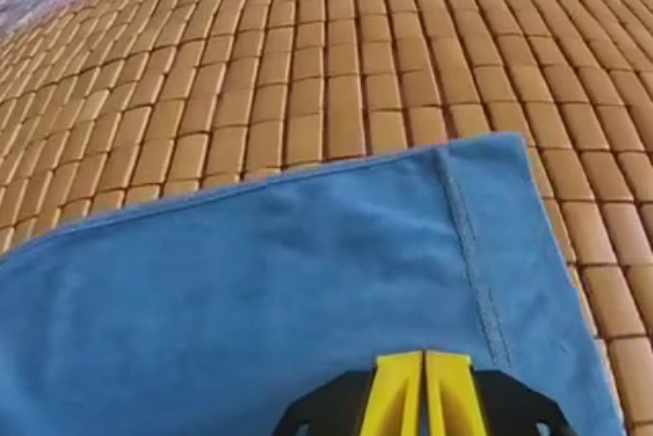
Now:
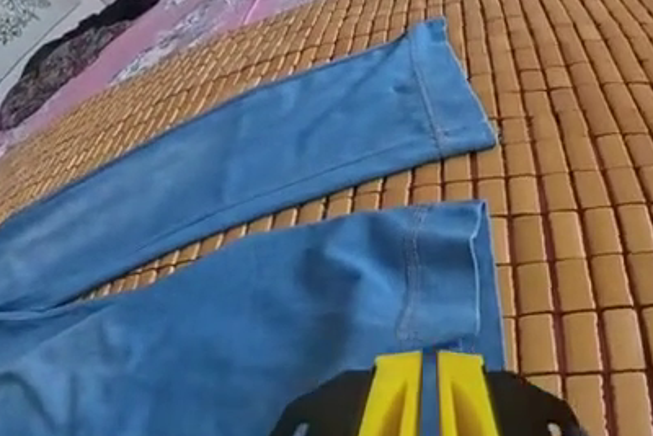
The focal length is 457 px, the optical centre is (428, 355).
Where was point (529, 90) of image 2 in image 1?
[610, 198]
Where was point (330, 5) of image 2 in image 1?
out of view
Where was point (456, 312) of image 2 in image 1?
out of view
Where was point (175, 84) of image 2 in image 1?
out of view
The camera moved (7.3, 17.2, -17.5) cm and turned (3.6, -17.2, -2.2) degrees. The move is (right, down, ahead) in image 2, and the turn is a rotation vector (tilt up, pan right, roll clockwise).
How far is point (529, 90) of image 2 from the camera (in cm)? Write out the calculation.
Same point in image 1: (610, 198)
Lens distortion: too large to triangulate
Depth by eye ~ 36.8 cm
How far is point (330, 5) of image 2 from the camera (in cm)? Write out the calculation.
Same point in image 1: out of view, so can't triangulate
Depth by eye ~ 57.7 cm
